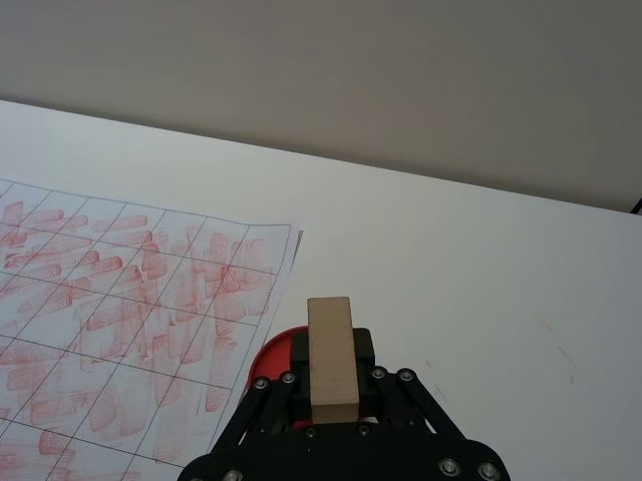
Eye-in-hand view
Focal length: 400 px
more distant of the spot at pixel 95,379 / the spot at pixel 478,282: the spot at pixel 478,282
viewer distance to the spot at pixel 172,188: 30.7 cm
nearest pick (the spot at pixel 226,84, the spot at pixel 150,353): the spot at pixel 150,353
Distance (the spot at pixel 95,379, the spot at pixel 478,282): 23.1 cm
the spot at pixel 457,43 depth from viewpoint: 24.7 cm
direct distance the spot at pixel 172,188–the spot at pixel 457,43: 22.7 cm
